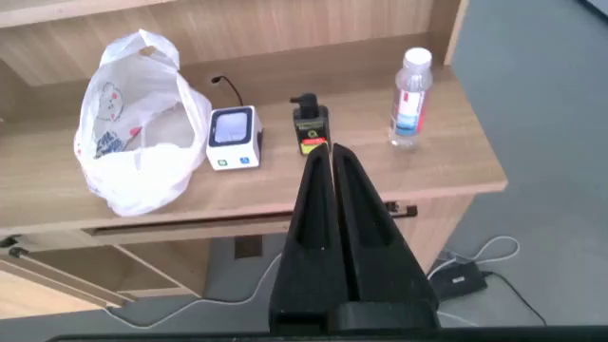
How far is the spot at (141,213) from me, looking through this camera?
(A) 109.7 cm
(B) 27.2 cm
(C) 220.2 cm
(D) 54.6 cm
D
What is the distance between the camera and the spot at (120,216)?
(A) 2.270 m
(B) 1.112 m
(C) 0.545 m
C
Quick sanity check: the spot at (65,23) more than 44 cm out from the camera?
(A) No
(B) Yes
B
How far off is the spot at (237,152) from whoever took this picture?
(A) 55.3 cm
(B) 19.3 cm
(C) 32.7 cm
A
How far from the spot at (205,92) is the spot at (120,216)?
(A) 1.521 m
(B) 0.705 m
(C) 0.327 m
C
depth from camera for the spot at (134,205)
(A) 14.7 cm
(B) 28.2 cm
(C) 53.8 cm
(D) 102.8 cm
C
